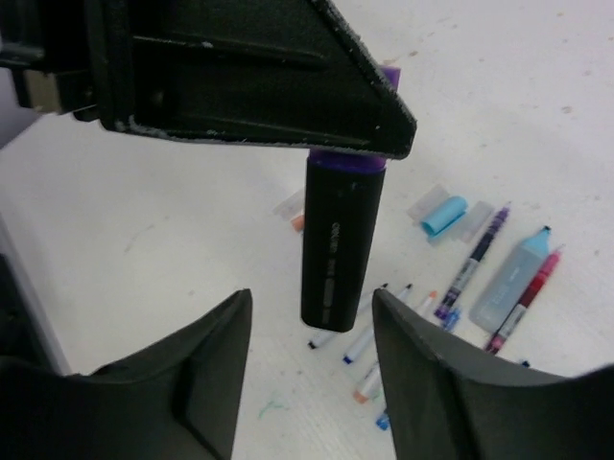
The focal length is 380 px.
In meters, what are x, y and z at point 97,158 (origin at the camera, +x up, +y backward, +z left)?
(0.095, -0.457, 0.266)

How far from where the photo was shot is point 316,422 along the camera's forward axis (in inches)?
12.32

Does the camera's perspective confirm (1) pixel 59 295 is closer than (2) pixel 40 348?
No

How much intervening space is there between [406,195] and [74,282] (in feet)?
1.194

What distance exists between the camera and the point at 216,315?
0.111 metres

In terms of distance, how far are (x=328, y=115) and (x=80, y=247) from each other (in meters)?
0.416

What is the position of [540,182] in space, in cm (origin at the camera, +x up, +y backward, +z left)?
(4.8, -33.6, -20.3)

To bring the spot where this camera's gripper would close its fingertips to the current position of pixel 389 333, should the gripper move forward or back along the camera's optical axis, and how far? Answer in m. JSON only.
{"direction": "back", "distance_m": 0.033}

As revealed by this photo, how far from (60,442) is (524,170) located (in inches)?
15.04

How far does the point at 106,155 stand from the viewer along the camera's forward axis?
0.456 metres

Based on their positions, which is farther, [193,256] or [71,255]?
[71,255]

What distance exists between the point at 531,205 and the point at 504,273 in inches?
2.85

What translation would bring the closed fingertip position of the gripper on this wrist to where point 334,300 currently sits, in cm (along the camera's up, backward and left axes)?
(-0.8, -0.1, -0.9)

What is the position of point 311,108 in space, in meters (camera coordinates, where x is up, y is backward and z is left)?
(0.036, -0.106, 0.001)

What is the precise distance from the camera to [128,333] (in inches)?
14.77

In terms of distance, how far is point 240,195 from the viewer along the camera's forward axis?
397 millimetres

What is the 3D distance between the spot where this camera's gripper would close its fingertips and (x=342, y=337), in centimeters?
19.5

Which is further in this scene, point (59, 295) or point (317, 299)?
point (59, 295)

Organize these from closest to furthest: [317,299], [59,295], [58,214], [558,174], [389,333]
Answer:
1. [389,333]
2. [317,299]
3. [558,174]
4. [59,295]
5. [58,214]

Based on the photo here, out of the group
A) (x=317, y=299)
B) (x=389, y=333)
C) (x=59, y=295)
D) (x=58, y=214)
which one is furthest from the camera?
(x=58, y=214)

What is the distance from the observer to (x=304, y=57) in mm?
99

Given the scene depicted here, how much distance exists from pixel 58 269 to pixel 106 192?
4.00 inches

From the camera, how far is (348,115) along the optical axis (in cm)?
10.7

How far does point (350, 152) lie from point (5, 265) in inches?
18.86

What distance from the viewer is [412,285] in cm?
32.8

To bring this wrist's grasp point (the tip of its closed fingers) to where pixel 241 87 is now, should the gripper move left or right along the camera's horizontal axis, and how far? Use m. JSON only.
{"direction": "left", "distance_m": 0.019}

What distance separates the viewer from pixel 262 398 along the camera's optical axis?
32.8 cm
